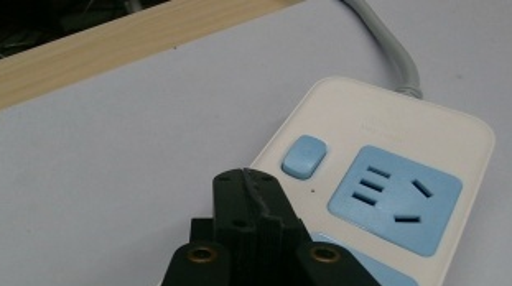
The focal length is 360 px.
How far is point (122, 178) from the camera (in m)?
0.17
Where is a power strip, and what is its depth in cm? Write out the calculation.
Pixel: (376, 156)
Opposite edges: (266, 147), (465, 222)
Span in the image = sqrt((465 - 266)**2 + (222 - 147)**2) = 213 px
Physical span ~ 6.9 cm
Depth = focal length * physical span / span in the image = 360 * 6.9 / 213 = 11.7 cm
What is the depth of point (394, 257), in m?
0.10
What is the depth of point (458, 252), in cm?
13.3
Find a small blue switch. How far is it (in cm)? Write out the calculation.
Pixel: (305, 153)
Opposite edges: (289, 149), (318, 164)
Span in the image = sqrt((318 - 289)**2 + (164 - 149)**2) = 33 px
Physical span ~ 1.2 cm
Depth = focal length * physical span / span in the image = 360 * 1.2 / 33 = 13.1 cm
